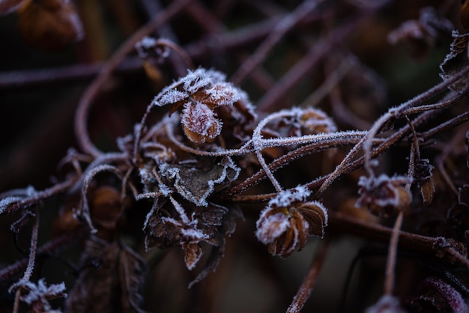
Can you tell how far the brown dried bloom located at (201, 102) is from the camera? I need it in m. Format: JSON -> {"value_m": 0.182}
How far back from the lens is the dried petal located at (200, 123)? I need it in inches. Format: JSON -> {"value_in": 7.1}
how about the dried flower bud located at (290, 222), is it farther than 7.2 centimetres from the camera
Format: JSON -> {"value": true}
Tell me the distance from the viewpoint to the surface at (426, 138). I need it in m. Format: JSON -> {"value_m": 0.186}
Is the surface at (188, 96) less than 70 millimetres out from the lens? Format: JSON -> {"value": false}
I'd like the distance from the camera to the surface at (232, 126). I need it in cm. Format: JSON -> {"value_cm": 19.7}
